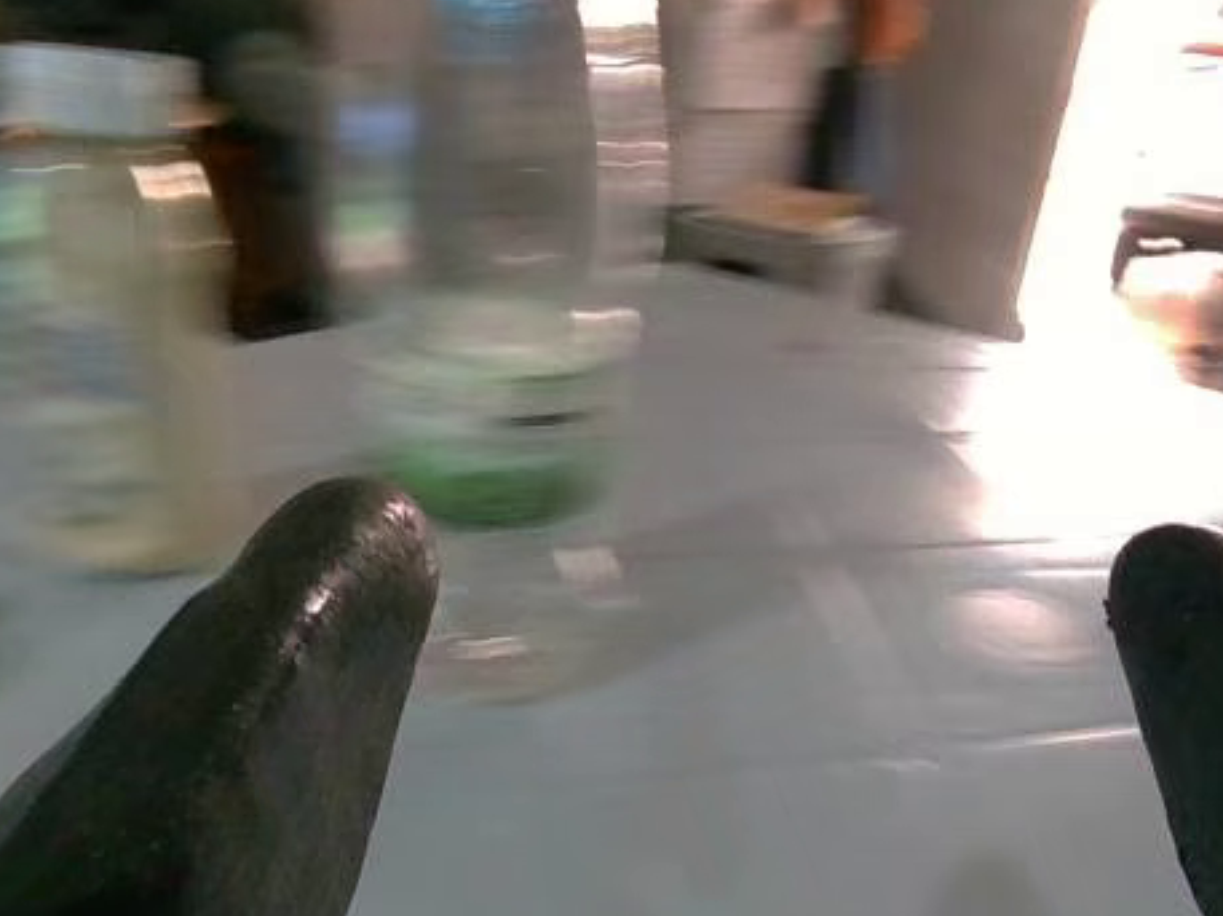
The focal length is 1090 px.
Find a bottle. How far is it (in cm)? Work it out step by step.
Position in the image: (103, 253)
Opposite edges: (97, 48), (102, 568)
Size in pixels = √((102 − 97)² + (568 − 48)²) = 520 px
Actual size ≈ 13.2 cm
Depth = focal length × actual size / size in pixels = 1090 × 13.2 / 520 = 27.7 cm
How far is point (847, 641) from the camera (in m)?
0.30
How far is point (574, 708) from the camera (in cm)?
25.8
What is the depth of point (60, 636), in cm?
26.1
